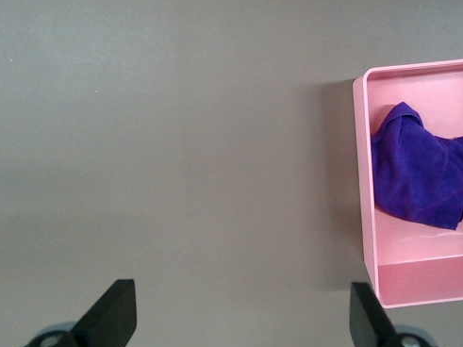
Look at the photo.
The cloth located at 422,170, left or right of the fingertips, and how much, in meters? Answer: right by 0.235 meters
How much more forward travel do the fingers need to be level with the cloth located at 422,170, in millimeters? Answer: approximately 366 millimeters
